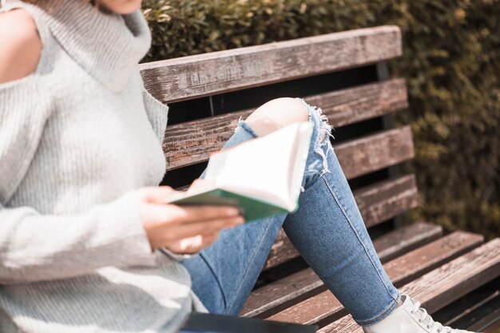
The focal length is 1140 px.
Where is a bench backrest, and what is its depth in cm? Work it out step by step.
Pixel: (289, 76)
Edges: (145, 83), (409, 128)
Size in the image = sqrt((409 - 145)^2 + (128 - 83)^2) = 268 px
True size: about 75.9 cm
Distance from the camera = focal length * true size / size in the image = 1140 * 75.9 / 268 = 322.9 cm
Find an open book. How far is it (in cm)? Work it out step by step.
Pixel: (256, 174)
Edges: (172, 203), (307, 150)
Size in the image = sqrt((307 - 172)^2 + (203 - 150)^2) = 145 px
True size: about 24.2 cm
Distance from the camera = focal length * true size / size in the image = 1140 * 24.2 / 145 = 190.3 cm
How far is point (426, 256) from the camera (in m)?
3.310
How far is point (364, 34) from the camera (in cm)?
337.8
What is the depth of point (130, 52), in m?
2.105
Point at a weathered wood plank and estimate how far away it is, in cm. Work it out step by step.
Pixel: (269, 64)
Edges: (144, 83), (398, 40)
Size in the image = sqrt((398 - 144)^2 + (83 - 40)^2) = 258 px
True size: about 68.3 cm
Distance from the camera = focal length * true size / size in the image = 1140 * 68.3 / 258 = 301.8 cm
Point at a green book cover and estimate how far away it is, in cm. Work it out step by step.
Pixel: (235, 200)
Edges: (172, 201), (287, 212)
Size in the image = sqrt((287 - 172)^2 + (212 - 201)^2) = 116 px
True size: about 19.2 cm
Distance from the camera = focal length * true size / size in the image = 1140 * 19.2 / 116 = 188.7 cm
